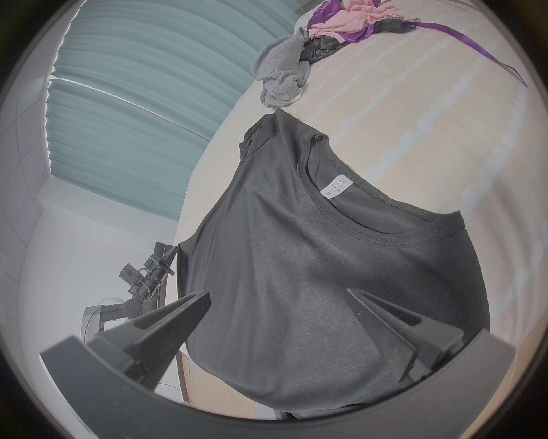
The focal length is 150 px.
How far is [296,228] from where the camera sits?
0.170 m

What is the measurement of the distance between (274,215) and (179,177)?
2.037m

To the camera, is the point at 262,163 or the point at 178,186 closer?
the point at 262,163

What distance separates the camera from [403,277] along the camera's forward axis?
0.080 metres

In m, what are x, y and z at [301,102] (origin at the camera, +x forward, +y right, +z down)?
(0.251, 0.057, -0.240)

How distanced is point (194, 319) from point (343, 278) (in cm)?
11.6

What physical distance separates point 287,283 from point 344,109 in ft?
0.794

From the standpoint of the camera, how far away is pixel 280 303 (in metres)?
0.156

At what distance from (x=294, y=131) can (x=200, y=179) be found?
2.386 feet

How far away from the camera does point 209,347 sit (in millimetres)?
241

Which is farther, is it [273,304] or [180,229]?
[180,229]

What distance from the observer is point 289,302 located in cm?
14.8

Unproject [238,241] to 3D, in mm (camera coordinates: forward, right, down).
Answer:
(257, -62, 38)

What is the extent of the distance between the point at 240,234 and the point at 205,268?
0.167 metres

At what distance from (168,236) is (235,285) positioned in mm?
2601

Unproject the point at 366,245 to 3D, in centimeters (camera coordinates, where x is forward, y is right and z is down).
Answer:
(11.0, 7.8, 2.2)

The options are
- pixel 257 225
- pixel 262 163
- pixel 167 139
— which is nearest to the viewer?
pixel 257 225

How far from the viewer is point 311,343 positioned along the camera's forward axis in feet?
0.375

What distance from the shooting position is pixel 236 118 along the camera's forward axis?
0.653 metres

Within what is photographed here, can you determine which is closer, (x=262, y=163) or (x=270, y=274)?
(x=270, y=274)

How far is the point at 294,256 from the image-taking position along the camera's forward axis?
0.532 ft

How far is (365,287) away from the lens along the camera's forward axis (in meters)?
0.098

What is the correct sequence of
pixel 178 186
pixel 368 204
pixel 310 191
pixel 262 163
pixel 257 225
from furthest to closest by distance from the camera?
pixel 178 186, pixel 262 163, pixel 257 225, pixel 310 191, pixel 368 204
